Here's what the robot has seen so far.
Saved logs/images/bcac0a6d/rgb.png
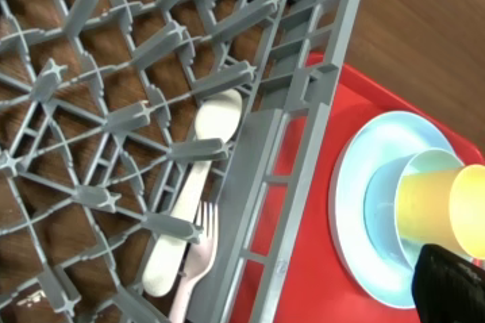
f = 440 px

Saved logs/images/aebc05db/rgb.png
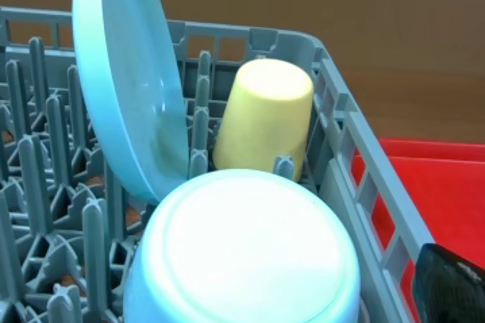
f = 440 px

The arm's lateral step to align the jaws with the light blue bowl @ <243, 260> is 1.8 cm right.
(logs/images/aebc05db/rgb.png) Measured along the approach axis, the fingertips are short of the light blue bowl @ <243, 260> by 7.1 cm.
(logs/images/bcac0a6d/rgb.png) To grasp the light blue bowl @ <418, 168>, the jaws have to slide right.
